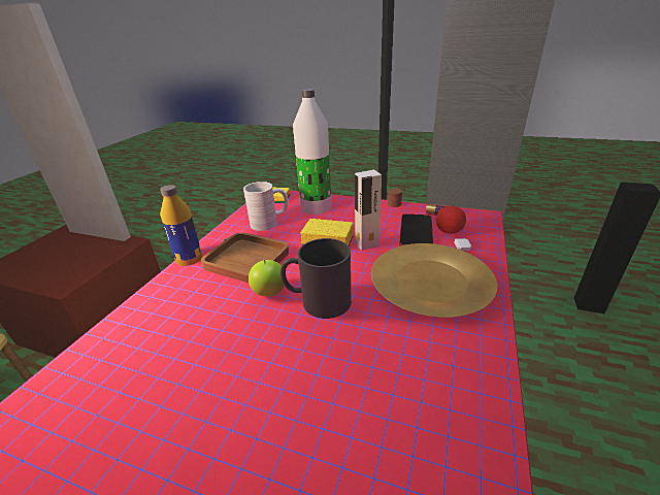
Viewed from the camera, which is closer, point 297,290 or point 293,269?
point 297,290

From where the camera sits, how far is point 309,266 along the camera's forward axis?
59.2 cm

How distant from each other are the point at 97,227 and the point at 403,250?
1.766 meters

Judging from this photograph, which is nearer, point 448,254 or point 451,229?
point 448,254

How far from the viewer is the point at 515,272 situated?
2.257m

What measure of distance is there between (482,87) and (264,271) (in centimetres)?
209.1

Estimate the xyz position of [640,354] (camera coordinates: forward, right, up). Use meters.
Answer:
(1.689, 1.451, -0.498)

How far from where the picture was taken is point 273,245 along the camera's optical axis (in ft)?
2.797

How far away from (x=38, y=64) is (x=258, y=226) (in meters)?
1.327

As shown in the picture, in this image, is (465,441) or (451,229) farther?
(451,229)

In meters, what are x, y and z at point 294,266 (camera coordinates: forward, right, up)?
(0.787, -0.077, -0.041)

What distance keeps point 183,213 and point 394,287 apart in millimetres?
457

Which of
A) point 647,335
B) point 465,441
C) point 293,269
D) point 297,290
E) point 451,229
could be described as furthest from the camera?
point 647,335

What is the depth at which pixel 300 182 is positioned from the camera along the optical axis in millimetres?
964

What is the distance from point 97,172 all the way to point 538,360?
223.5 cm

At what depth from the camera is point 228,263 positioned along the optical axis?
0.803m

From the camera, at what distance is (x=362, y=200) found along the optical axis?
2.502ft

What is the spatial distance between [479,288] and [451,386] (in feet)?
0.758

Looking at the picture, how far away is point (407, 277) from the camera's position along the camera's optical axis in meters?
0.728

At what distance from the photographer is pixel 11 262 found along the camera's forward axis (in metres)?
1.753

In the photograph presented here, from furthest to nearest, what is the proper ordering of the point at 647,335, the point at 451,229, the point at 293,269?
the point at 647,335 > the point at 451,229 > the point at 293,269

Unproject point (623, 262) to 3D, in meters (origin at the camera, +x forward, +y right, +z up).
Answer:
(1.749, 1.418, -0.072)

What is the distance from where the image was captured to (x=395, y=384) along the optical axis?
0.523 metres
